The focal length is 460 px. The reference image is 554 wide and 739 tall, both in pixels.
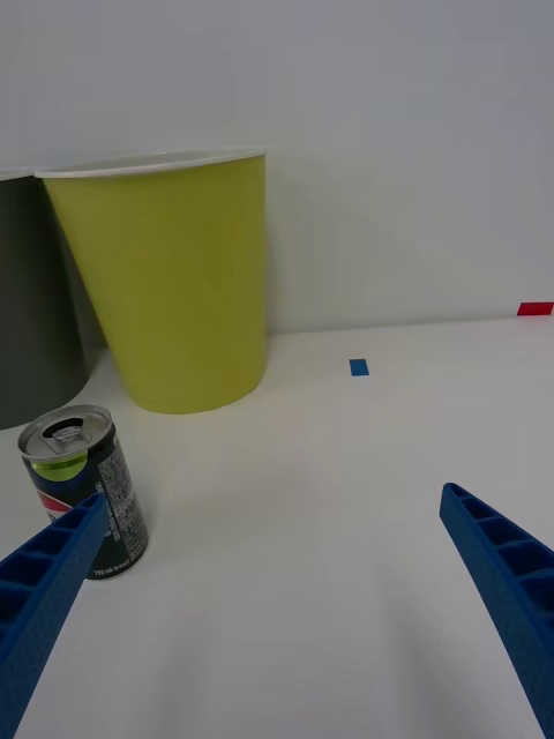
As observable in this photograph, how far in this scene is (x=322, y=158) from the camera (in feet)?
1.654

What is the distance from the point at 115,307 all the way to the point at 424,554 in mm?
313

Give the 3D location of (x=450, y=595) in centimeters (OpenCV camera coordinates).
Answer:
(10.5, 13.1, 26.4)

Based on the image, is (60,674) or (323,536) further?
(323,536)

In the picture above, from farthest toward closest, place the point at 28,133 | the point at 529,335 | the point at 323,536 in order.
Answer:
the point at 529,335, the point at 28,133, the point at 323,536

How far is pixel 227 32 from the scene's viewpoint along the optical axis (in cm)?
44.5

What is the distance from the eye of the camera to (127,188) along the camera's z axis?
1.083 feet

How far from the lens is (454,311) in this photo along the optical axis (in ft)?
1.964

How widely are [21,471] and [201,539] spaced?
19.2cm

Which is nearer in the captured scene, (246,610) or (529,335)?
(246,610)

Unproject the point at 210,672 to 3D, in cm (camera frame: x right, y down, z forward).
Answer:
(-3.3, 15.8, 23.7)

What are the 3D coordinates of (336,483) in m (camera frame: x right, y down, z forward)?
(0.050, 0.086, 0.354)

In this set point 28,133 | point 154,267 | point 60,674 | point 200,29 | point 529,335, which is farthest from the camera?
point 529,335

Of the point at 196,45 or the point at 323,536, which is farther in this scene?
the point at 196,45

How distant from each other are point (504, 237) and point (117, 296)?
455 mm

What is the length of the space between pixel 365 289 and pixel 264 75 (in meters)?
0.266

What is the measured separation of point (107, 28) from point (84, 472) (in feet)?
1.463

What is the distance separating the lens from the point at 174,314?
39.6cm

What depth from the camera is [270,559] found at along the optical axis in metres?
0.297

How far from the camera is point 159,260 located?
0.367m

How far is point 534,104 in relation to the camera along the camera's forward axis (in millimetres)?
472

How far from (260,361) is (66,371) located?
0.210 m

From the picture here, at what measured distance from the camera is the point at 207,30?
0.444 m
